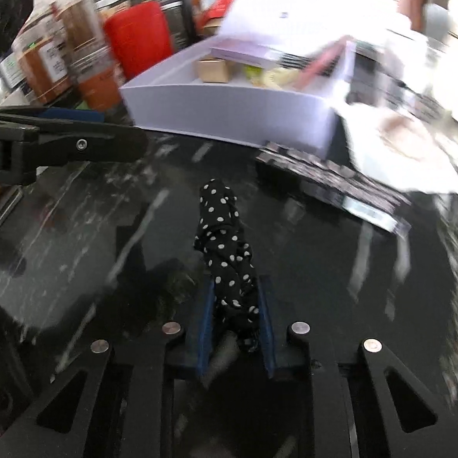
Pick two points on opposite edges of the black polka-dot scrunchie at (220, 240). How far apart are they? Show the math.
Real size: about 2.4 cm
Edges: (207, 269), (251, 256)
Size in pixels = sqrt((251 - 207)^2 + (269 - 256)^2) = 46 px
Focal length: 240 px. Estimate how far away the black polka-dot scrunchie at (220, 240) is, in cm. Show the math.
Depth = focal length * real size / size in pixels = 240 * 2.4 / 46 = 12.5 cm
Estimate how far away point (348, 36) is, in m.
0.229
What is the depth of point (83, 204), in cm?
19.8
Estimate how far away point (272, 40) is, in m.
0.290
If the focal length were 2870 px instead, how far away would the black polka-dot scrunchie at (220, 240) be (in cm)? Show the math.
Depth = focal length * real size / size in pixels = 2870 * 2.4 / 46 = 149.7 cm
